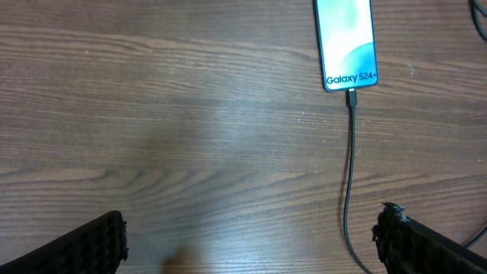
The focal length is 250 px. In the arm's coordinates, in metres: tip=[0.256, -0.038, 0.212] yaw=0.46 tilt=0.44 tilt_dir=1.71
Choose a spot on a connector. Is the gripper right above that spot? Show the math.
Connector: pixel (350, 96)
Where the gripper would land: (217, 156)
Offset right in the picture ~ 0.175 m
Offset up in the picture ~ 0.079 m
Picture right, in the arm's axes = (cos(yaw), sin(yaw)) = (cos(0.46), sin(0.46)) = (0.896, 0.444)
Picture up, in the arm's axes = (-sin(yaw), cos(yaw)) = (-0.444, 0.896)
Move = offset right * picture right + offset up * picture up = 0.175 * (0.896, 0.444) + 0.079 * (-0.444, 0.896) = (0.122, 0.148) m
Target = tip + move = (0.256, -0.038) + (0.122, 0.148) = (0.378, 0.110) m
Distance to move = sqrt(0.122**2 + 0.148**2) = 0.192 m
Lined up (within 0.02 m)? 0.192 >= 0.02, so no
